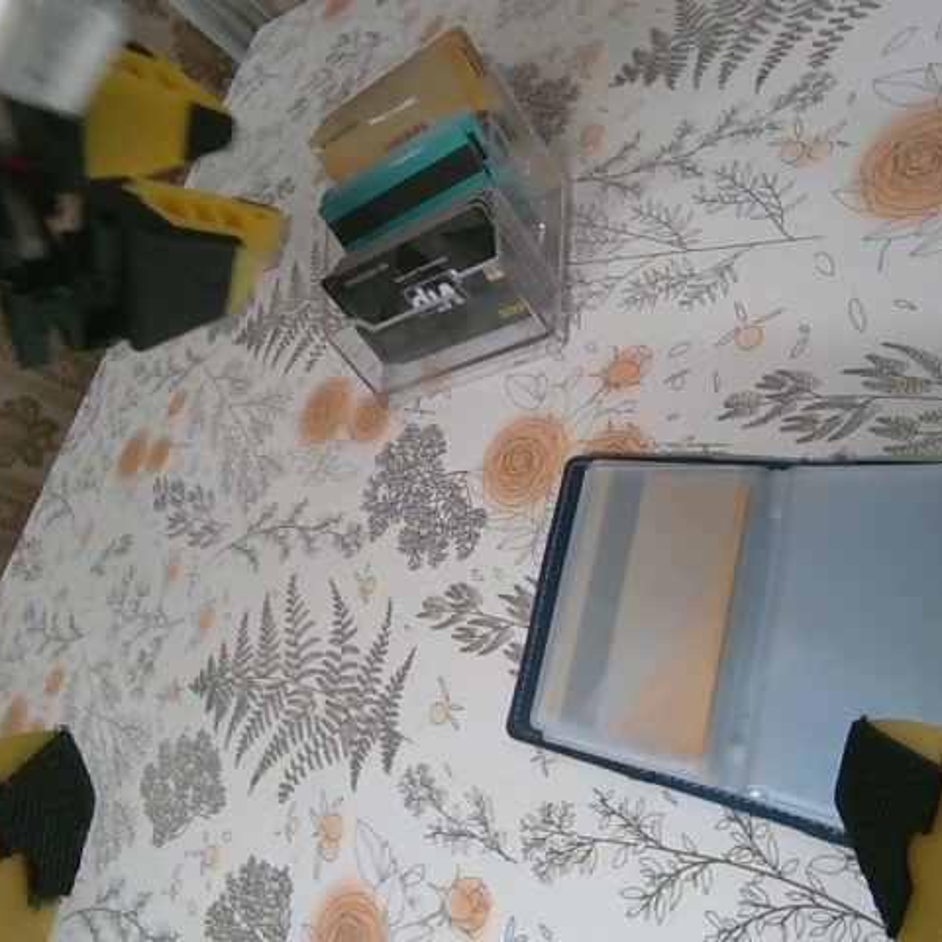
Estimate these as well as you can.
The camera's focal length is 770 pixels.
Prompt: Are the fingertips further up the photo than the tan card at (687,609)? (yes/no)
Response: no

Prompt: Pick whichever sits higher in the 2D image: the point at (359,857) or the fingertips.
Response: the fingertips

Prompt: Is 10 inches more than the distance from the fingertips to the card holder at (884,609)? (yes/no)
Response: yes

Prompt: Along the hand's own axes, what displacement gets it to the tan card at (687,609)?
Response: 2.8 inches right, 2.6 inches down, 4.9 inches forward

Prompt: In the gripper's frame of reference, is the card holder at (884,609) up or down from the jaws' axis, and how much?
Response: 1.7 inches down

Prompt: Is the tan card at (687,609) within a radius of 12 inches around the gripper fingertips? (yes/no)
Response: yes

